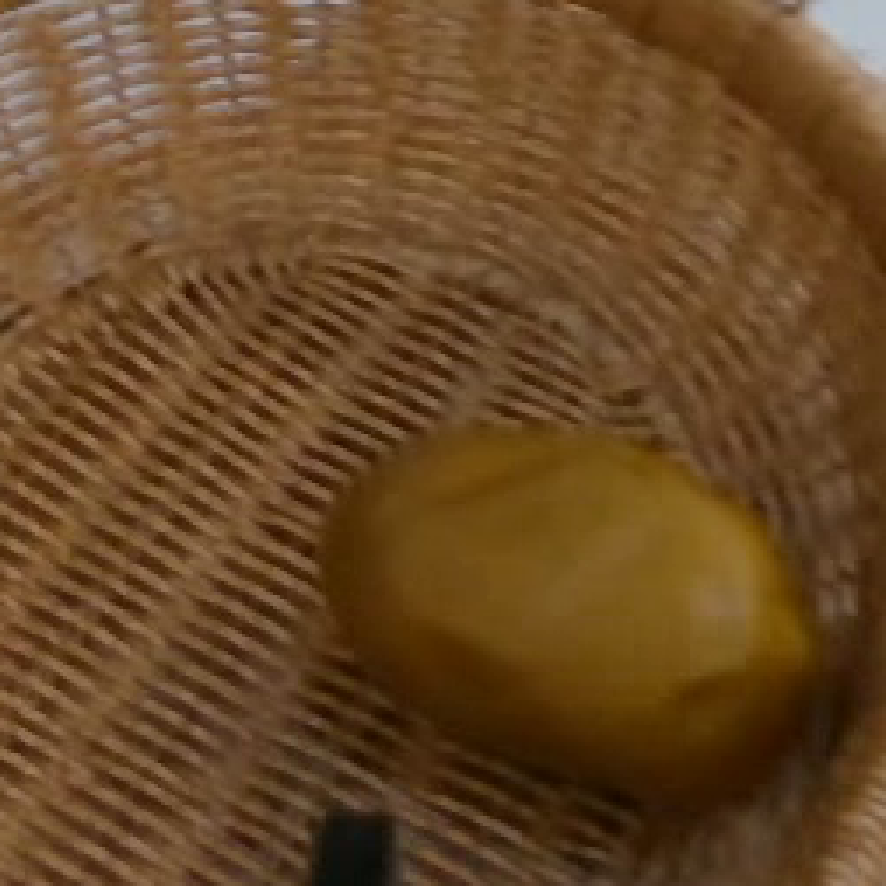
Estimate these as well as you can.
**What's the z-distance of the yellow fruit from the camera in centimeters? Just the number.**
34.3

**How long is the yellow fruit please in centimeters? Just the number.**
8.5

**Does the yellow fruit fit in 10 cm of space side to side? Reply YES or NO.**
YES.

